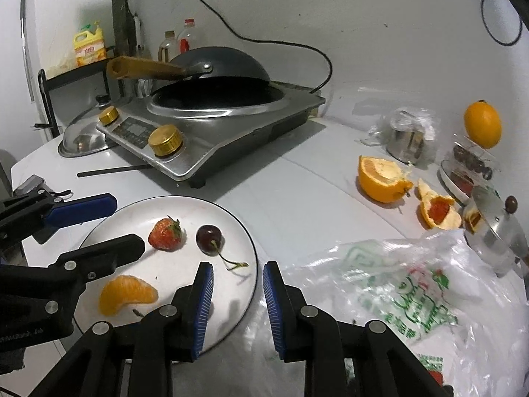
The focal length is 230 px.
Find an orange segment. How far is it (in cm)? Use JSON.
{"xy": [126, 289], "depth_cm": 17.7}
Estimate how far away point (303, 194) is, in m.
0.314
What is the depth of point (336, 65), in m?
0.459
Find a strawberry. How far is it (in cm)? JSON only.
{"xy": [166, 235], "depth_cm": 21.4}
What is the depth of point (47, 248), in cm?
23.4
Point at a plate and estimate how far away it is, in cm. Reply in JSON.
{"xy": [167, 270], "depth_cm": 21.2}
